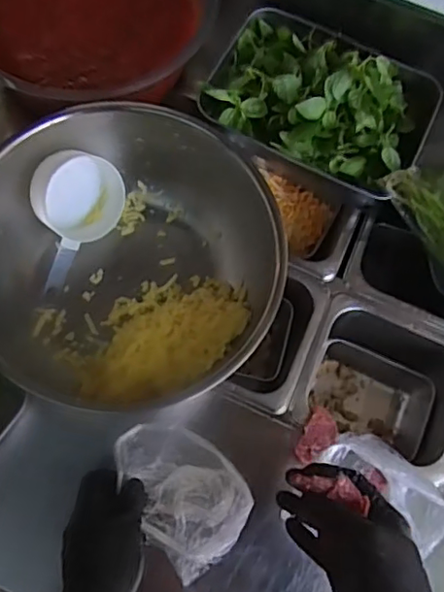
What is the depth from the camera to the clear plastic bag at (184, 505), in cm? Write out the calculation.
Edges: (131, 428), (228, 552)
Real size parallel to the image plane ≈ 15.4 cm
Apparent size = √((228 − 131)² + (552 − 428)²) = 157 px
Focal length ≈ 590 px
Depth = focal length × real size / apparent size = 590 × 15.4 / 157 = 57.9 cm
